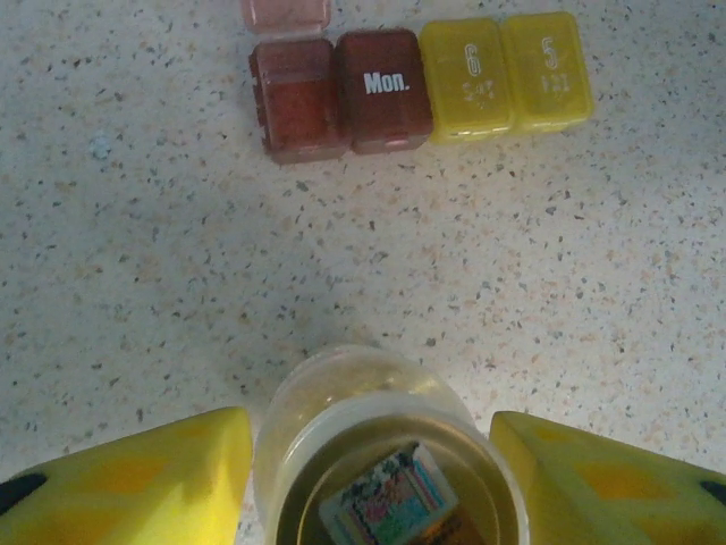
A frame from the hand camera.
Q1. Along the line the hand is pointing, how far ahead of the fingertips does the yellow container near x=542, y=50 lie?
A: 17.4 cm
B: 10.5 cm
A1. B

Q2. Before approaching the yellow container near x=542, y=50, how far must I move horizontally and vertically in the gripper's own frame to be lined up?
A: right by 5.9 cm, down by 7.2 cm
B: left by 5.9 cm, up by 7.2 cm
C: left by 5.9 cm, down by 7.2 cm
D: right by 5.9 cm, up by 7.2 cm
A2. D

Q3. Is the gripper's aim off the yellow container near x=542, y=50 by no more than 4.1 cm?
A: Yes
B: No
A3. B

